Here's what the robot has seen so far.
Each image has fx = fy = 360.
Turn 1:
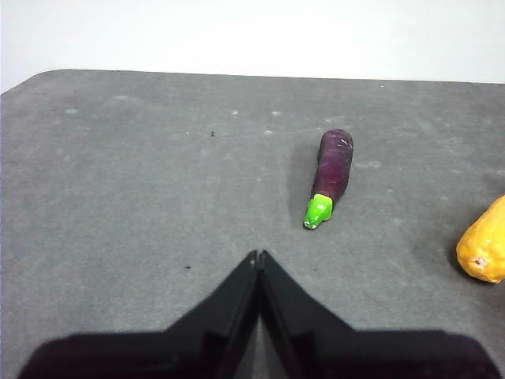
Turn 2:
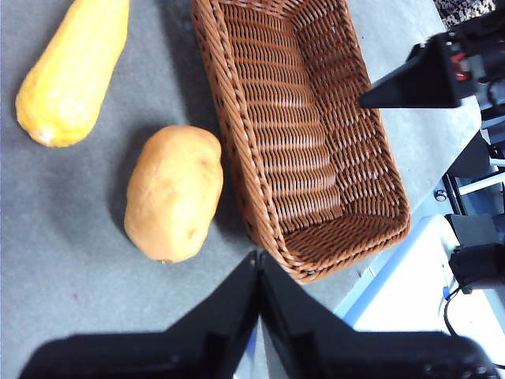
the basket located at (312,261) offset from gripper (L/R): Right 3.9 centimetres
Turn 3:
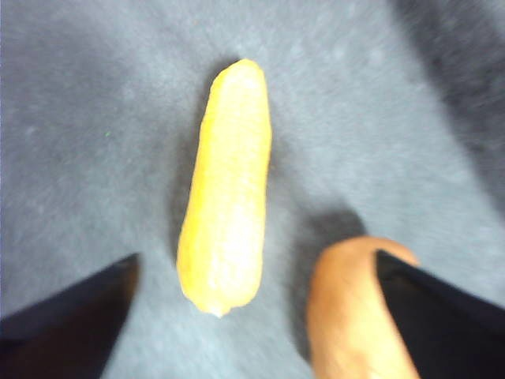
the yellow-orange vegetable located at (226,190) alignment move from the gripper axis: Left 1.6 centimetres, then up 0.9 centimetres
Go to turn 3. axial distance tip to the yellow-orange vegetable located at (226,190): 5.1 centimetres
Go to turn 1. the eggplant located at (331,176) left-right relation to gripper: Right
